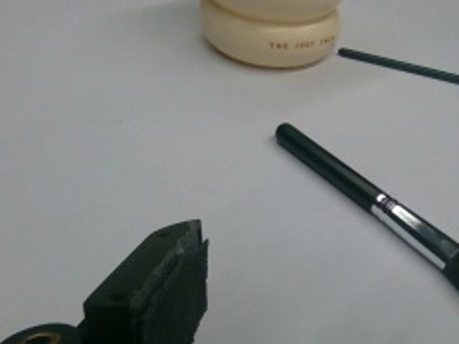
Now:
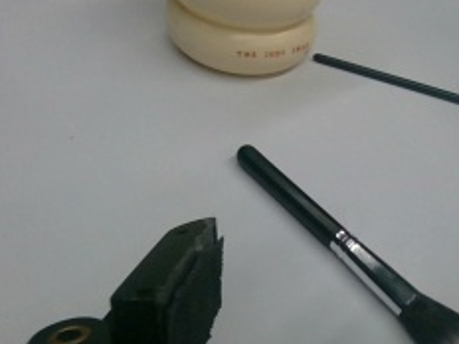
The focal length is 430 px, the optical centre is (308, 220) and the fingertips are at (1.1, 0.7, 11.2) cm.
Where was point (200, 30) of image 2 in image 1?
[234, 25]
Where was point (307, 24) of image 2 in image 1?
[333, 19]
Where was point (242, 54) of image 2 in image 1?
[274, 46]
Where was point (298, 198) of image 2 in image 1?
[339, 169]
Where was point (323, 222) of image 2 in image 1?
[364, 188]
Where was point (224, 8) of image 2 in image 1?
[256, 3]
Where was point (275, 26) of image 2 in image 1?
[304, 19]
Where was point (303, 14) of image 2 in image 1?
[329, 8]
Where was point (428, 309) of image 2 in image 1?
out of view
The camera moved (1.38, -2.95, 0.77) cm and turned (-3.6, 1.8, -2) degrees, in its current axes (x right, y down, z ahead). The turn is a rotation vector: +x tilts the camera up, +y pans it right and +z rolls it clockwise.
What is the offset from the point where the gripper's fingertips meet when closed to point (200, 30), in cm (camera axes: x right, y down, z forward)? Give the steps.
Same point in image 1: (234, 25)
Lens distortion: small
Without the rotation = (234, 25) rotated by (3.6, -1.8, 2) degrees = (225, -13)
Parallax in y = -13 − 30 = -43 px
Pixels from centre = -13 − 220 = -233 px
Depth = (focal length × move down − pixels from centre × move ahead) / parallax = (430 × (-2.95) − (-233) × 0.77) / (-43) = (-1268.5 − (-179.41)) / (-43) = -1089.09 / (-43) = 25.3 cm
Right of the camera = (x − centre x) × depth / focal length = (200 − 308) × 25.3 / 430 = -6.4 cm
Down from the camera = (y − centre y) × depth / focal length = (30 − 220) × 25.3 / 430 = -11.2 cm
Offset = (right, down, depth) − fingertips = (-6.4, -11.2, 25.3) − (1.1, 0.7, 11.2) = (-7.5, -11.9, 14.1) cm
Between the fingers? no
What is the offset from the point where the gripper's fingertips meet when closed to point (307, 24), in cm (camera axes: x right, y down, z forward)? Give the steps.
Same point in image 1: (333, 19)
Lens distortion: small
Without the rotation = (333, 19) rotated by (3.6, -1.8, 2) degrees = (328, -14)
Parallax in y = -14 − 24 = -38 px
Pixels from centre = -14 − 220 = -234 px
Depth = (focal length × move down − pixels from centre × move ahead) / parallax = (430 × (-2.95) − (-234) × 0.77) / (-38) = (-1268.5 − (-180.18)) / (-38) = -1088.32 / (-38) = 28.6 cm
Right of the camera = (x − centre x) × depth / focal length = (307 − 308) × 28.6 / 430 = -0.1 cm
Down from the camera = (y − centre y) × depth / focal length = (24 − 220) × 28.6 / 430 = -13.0 cm
Offset = (right, down, depth) − fingertips = (-0.1, -13.0, 28.6) − (1.1, 0.7, 11.2) = (-1.2, -13.7, 17.4) cm
Between the fingers? no
